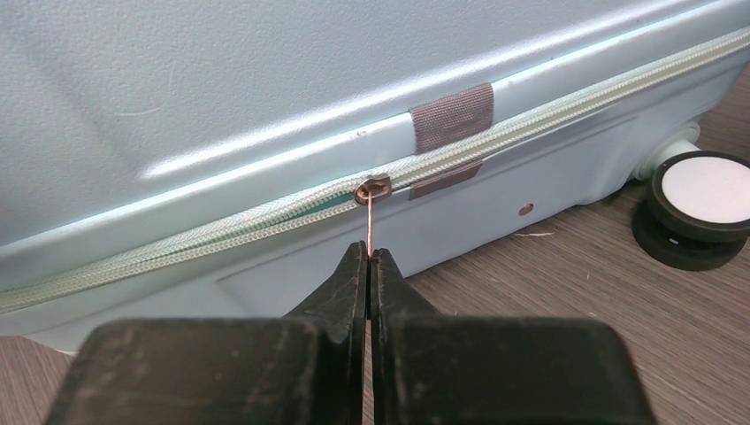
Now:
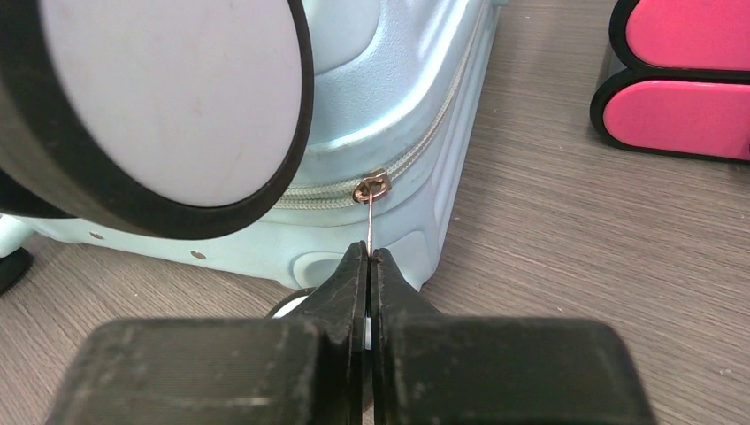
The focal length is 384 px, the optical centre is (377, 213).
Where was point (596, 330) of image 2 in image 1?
on the gripper
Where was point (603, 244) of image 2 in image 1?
out of view
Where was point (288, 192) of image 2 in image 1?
hidden
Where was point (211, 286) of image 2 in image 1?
hidden
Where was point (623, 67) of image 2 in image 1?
out of view
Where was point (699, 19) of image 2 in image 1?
out of view
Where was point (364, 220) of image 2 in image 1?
moved
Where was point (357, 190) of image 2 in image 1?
moved
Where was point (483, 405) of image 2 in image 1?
on the gripper
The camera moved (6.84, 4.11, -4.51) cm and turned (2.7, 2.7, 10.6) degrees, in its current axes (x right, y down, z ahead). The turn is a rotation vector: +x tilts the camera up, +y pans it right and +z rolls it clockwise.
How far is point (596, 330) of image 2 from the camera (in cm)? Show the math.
Same point in image 1: it moves with the camera, so can't triangulate
Estimated depth ≈ 3.5 cm
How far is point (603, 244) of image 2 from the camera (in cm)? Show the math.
Same point in image 1: out of view, so can't triangulate
Estimated depth ≈ 23.2 cm
